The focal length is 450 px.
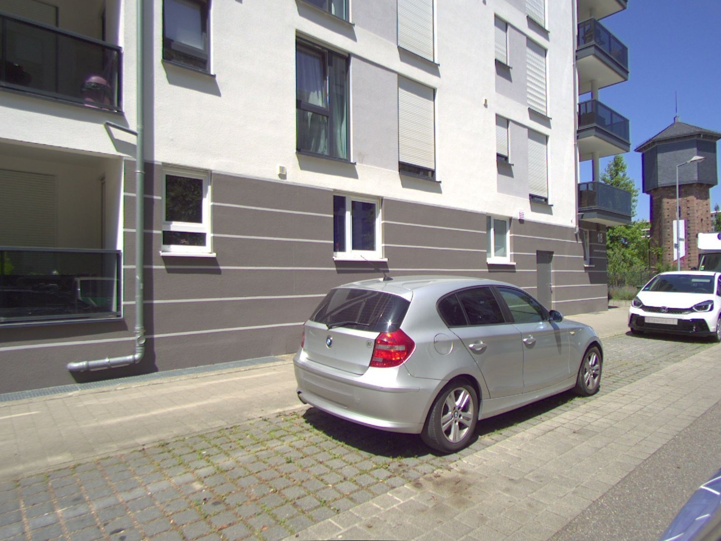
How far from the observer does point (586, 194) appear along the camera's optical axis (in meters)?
16.1

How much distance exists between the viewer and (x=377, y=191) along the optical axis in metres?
9.66

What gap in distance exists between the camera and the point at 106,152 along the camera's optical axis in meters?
6.20

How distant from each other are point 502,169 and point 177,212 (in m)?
8.90

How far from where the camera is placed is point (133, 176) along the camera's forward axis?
253 inches

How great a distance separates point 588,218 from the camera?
16.7m

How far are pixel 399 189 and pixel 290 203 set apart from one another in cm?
293

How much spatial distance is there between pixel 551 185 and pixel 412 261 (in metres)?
7.33

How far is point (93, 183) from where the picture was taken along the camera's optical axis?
786 cm

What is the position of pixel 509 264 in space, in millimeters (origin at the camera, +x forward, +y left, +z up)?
(12961, -4302, 163)

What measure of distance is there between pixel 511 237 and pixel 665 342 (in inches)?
201

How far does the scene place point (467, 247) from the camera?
11679 mm

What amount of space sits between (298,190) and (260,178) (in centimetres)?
79

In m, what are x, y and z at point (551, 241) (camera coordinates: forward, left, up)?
(14.74, -6.26, 0.92)

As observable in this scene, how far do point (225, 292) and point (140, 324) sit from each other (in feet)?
4.55

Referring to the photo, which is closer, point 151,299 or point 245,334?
point 151,299

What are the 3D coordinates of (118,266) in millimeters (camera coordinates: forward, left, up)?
(6349, 3455, 52)

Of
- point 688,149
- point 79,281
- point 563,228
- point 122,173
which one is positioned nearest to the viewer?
point 79,281

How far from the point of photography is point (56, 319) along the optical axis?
583 cm

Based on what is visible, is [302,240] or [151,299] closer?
[151,299]

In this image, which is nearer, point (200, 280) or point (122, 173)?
point (122, 173)

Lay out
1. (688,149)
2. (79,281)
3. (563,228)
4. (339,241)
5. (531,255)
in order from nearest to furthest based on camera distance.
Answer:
(79,281) → (339,241) → (531,255) → (563,228) → (688,149)

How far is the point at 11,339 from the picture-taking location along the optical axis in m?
5.48
